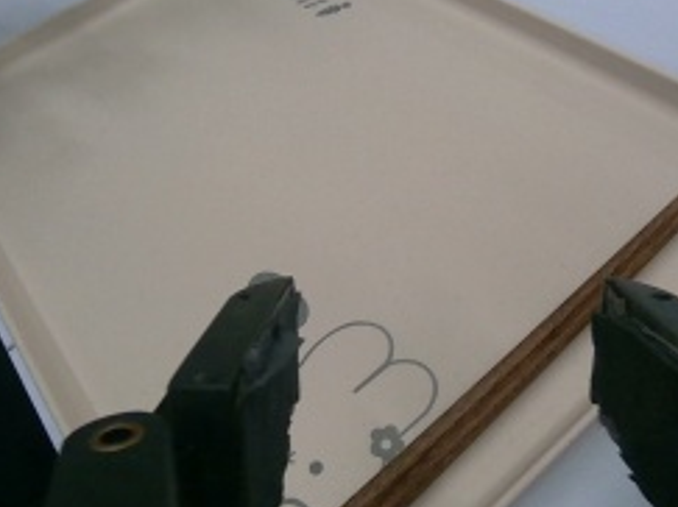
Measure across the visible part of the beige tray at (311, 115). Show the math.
Real span ≈ 27.6 cm
Edges: (23, 369), (582, 37)
Apparent span = √((582 - 23)² + (369 - 37)²) = 650 px
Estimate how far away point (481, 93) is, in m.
0.28
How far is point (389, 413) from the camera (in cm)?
20.2
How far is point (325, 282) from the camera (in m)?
0.23
